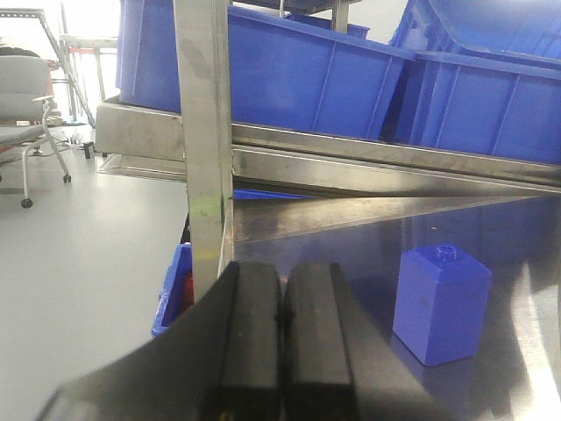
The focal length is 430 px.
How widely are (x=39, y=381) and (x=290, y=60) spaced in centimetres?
120.8

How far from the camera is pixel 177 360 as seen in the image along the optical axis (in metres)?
0.071

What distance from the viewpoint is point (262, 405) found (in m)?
0.068

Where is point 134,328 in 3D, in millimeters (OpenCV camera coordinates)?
(-477, 484, 1541)

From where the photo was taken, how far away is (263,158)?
602 mm

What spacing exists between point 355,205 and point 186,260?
550 mm

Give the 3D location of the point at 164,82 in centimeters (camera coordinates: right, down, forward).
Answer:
(-15.3, -15.7, 63.1)

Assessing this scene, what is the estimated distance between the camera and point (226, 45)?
0.544 meters

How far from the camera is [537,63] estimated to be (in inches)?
26.40

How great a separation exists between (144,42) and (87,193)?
7.772ft

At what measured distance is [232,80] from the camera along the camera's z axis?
0.662 metres

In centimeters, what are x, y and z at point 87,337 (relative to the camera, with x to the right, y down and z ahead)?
(-61.8, 49.4, 148.4)

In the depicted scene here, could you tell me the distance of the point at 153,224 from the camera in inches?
92.54

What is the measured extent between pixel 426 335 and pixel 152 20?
0.524m

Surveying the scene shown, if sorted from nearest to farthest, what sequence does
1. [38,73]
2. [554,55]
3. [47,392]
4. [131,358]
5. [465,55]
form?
[131,358] → [465,55] → [554,55] → [47,392] → [38,73]

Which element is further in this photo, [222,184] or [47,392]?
[47,392]

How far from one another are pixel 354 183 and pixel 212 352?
57.7 centimetres

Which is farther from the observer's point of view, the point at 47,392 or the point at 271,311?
the point at 47,392

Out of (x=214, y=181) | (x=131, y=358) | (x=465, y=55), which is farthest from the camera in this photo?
(x=465, y=55)

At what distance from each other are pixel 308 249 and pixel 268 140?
0.222 meters

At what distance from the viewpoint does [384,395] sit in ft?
0.215

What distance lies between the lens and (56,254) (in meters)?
2.000

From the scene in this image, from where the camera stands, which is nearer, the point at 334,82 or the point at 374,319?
the point at 374,319
